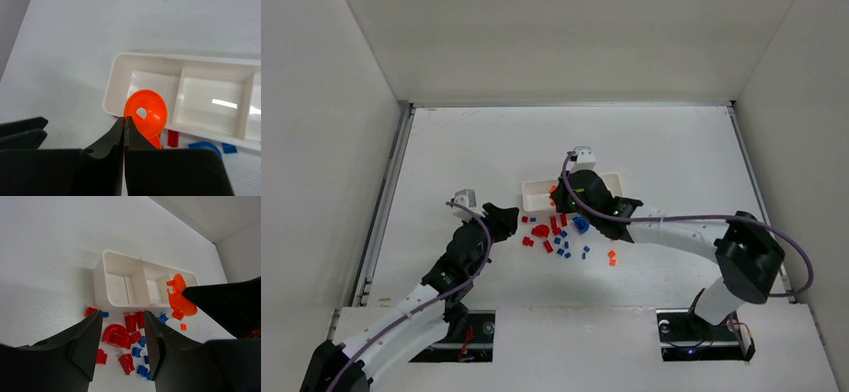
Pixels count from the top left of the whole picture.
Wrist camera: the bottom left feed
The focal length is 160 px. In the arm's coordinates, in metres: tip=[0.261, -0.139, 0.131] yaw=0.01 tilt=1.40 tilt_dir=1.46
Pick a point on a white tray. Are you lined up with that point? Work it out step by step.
White tray: at (98, 284)
Spot straight below the gripper: (76, 338)
Error right in the picture ≈ 0.013 m
Error up in the picture ≈ 0.088 m
Picture right, in the arm's axes = (cos(yaw), sin(yaw)) = (cos(0.01), sin(0.01)) = (1.000, 0.010)
Picture up, in the arm's axes = (-sin(yaw), cos(yaw)) = (-0.010, 1.000)
Move = error right · picture right + error up · picture up = 0.013 · (1.000, 0.010) + 0.088 · (-0.010, 1.000) = (0.012, 0.088) m
New position = tip + move = (0.261, -0.139) + (0.012, 0.088) = (0.273, -0.051) m
Distance to move = √(0.012² + 0.088²) = 0.089 m
Lined up (within 0.02 m)? 0.089 ≥ 0.02, so no
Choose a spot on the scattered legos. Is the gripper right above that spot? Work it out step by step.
Scattered legos: at (122, 339)
Spot straight below the gripper: (76, 338)
Error right in the picture ≈ 0.073 m
Error up in the picture ≈ 0.005 m
Picture right, in the arm's axes = (cos(yaw), sin(yaw)) = (cos(0.01), sin(0.01)) = (1.000, 0.010)
Picture up, in the arm's axes = (-sin(yaw), cos(yaw)) = (-0.010, 1.000)
Move = error right · picture right + error up · picture up = 0.073 · (1.000, 0.010) + 0.005 · (-0.010, 1.000) = (0.073, 0.006) m
New position = tip + move = (0.261, -0.139) + (0.073, 0.006) = (0.334, -0.133) m
Distance to move = √(0.073² + 0.006²) = 0.073 m
Lined up (within 0.02 m)? 0.073 ≥ 0.02, so no
